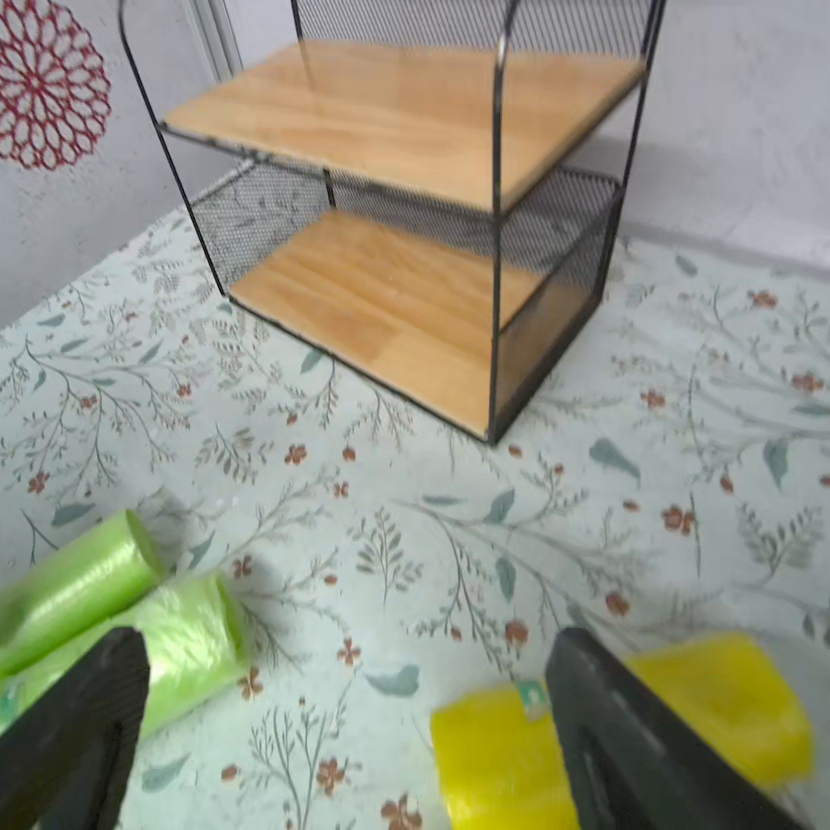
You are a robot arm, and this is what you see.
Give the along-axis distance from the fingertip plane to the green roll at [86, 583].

It's 137 millimetres.

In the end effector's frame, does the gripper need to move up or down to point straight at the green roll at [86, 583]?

Go down.

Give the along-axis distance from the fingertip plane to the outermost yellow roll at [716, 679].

It's 63 millimetres.

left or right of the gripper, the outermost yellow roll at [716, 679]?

Right, judging by the image.

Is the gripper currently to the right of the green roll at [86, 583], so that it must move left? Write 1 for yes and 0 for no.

1

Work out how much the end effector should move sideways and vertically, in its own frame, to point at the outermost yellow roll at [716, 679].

Move 144 millimetres right and 99 millimetres down.

